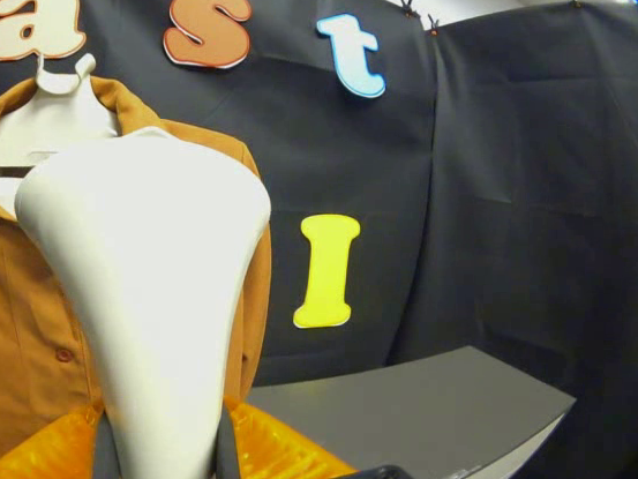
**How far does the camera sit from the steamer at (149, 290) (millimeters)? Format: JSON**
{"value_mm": 100}

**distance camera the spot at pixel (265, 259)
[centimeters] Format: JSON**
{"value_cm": 36.7}

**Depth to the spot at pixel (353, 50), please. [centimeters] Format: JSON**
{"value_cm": 89.2}

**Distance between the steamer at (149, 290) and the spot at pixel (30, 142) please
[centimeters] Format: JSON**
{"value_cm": 27.8}

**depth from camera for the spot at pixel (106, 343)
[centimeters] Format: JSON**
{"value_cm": 9.6}

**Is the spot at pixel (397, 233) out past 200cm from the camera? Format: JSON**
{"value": false}

